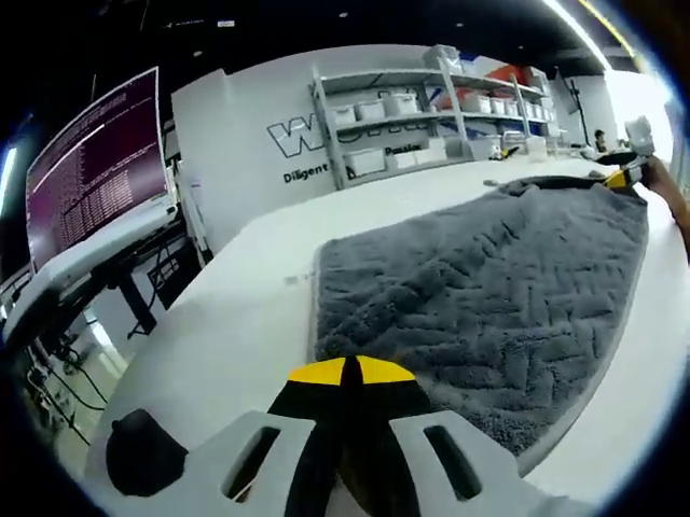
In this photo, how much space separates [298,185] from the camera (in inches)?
102.10

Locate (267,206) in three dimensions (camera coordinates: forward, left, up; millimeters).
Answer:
(2561, 968, 608)

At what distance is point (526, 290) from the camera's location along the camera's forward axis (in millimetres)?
124

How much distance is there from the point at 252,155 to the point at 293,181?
0.602 m

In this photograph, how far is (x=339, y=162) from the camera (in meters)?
2.040

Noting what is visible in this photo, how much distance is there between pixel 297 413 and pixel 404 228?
255 millimetres

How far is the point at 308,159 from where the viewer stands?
2522 millimetres

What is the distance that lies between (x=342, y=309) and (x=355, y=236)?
15.9cm

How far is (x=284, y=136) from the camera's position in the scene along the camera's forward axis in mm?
2354

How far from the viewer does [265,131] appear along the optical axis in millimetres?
2273

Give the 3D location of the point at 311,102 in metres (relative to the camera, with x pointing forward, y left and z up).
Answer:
(2.278, 0.460, 1.867)

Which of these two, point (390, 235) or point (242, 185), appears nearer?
point (390, 235)

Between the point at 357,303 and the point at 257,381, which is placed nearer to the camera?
the point at 257,381

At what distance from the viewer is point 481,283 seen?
148mm

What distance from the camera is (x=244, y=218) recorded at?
2.484 meters

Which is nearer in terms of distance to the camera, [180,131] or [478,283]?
[478,283]

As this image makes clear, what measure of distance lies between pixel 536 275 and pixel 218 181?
9.275ft

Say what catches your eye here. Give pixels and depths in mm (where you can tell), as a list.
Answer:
- grey towel (485, 291): 139 mm
- large monitor (97, 162)
- white table (237, 312): 216 mm
